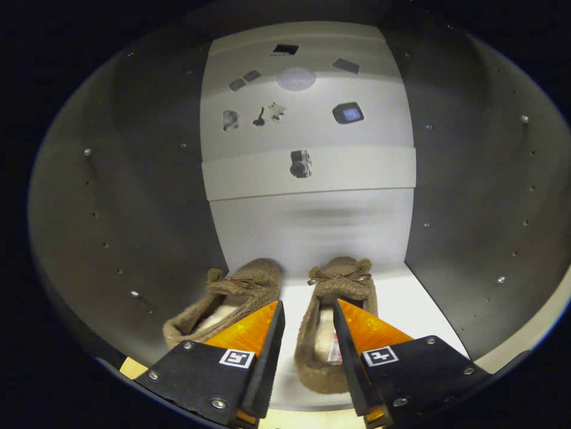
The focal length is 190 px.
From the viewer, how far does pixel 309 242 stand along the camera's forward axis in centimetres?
30.8

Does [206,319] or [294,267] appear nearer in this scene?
[206,319]

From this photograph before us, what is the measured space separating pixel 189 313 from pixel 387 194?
0.321m

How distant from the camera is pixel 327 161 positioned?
0.870ft

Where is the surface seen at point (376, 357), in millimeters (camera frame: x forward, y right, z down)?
(55, 37, 70)

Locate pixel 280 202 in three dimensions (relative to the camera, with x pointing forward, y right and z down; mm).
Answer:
(293, -8, -20)

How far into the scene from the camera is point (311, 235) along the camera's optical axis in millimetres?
303

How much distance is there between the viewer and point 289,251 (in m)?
0.319

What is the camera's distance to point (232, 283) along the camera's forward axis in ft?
0.679

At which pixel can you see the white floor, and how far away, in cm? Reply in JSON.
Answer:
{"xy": [420, 301], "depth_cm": 20.0}

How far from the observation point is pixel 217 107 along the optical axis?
26.5 cm

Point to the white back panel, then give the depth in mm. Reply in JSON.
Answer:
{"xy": [310, 226], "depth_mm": 299}

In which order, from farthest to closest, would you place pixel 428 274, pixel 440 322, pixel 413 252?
pixel 413 252
pixel 428 274
pixel 440 322

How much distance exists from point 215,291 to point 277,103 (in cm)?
30.9

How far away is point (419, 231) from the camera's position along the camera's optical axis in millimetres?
250

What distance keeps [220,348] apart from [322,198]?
0.252 m

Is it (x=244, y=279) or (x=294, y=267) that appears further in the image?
(x=294, y=267)

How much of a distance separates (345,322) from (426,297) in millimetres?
201

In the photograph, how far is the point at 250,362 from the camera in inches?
2.36
